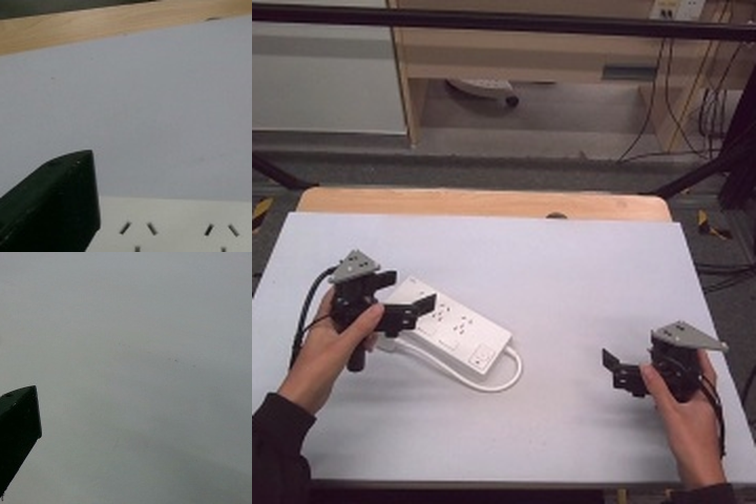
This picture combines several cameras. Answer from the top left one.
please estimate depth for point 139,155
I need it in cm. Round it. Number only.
26

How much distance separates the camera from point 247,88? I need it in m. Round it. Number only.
0.32

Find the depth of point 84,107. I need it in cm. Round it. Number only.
29

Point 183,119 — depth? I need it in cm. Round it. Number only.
29

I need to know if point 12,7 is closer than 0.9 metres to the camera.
no

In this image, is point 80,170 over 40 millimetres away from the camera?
yes

